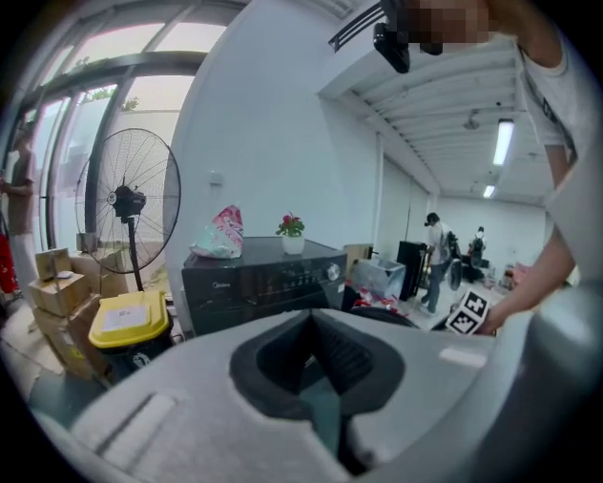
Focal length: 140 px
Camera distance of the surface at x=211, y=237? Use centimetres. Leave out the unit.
38.6
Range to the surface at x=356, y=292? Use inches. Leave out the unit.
41.7
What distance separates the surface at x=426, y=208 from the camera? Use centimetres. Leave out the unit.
355.2
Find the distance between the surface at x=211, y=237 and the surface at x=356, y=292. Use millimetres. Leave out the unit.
1057
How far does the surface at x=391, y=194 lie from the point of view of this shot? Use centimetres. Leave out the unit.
224.6
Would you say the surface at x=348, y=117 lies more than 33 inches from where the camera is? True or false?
true
